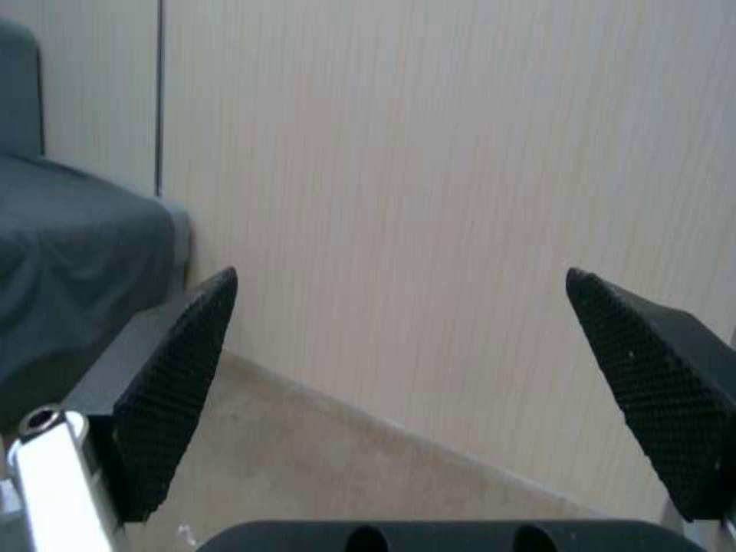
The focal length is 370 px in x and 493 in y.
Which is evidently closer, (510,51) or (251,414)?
(510,51)

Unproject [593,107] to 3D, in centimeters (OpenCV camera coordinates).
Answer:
(40.0, -22.3, 65.3)

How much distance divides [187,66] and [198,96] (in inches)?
2.49

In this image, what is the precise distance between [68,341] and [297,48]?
0.64m

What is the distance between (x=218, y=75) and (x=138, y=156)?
1.077 ft

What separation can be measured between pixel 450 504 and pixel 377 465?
15.8cm

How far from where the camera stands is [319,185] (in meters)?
0.87

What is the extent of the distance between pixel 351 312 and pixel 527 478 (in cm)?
48.3

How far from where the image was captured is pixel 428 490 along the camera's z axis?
0.76 meters

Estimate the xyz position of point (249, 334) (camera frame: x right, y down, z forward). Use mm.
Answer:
(-320, 120, 1018)

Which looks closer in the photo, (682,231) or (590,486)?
(682,231)

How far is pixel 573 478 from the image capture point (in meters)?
0.79

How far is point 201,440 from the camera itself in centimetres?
76.8

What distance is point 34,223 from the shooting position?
0.66m

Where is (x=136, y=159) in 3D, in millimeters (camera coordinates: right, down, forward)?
(-648, -246, 1044)

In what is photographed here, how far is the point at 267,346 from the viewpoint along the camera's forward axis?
100.4 cm

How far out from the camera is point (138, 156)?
1041 mm

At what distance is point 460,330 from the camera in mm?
814

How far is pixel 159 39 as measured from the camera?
3.108 feet

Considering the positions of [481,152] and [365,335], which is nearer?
[481,152]

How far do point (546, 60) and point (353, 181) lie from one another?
1.358 ft
